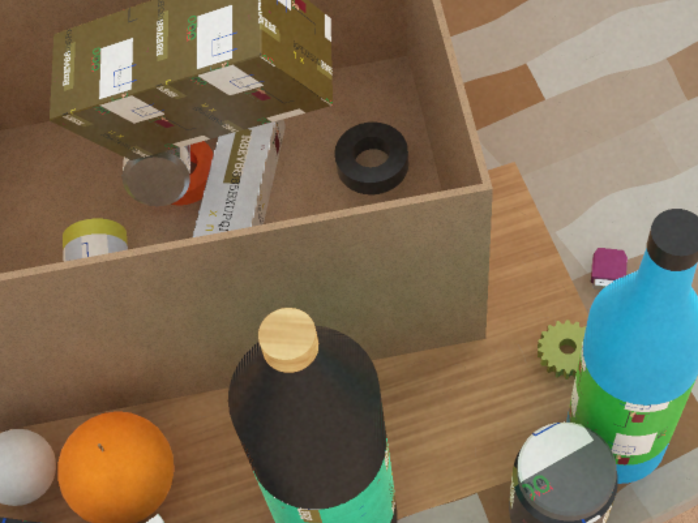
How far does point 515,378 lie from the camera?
3.069ft

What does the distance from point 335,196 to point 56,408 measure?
29.1cm

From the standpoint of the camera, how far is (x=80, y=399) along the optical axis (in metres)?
0.924

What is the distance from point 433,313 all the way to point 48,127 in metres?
0.419

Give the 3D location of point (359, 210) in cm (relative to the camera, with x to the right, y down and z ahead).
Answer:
(0.7, -3.2, 76.4)

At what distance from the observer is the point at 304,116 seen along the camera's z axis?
1073mm

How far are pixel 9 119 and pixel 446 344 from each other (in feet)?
1.475

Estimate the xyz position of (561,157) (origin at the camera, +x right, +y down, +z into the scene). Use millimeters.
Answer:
(184, -91, 1034)

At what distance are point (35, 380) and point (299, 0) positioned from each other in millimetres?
337

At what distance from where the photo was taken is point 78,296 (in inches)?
31.17

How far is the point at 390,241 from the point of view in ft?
2.622

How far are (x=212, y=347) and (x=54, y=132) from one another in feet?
1.038

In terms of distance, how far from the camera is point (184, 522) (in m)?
0.900

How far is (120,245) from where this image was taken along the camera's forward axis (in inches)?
38.42

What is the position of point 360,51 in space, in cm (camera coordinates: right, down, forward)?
(1.1, -19.0, 108.2)

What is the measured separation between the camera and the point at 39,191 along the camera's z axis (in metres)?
1.056

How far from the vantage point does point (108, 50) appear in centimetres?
84.6
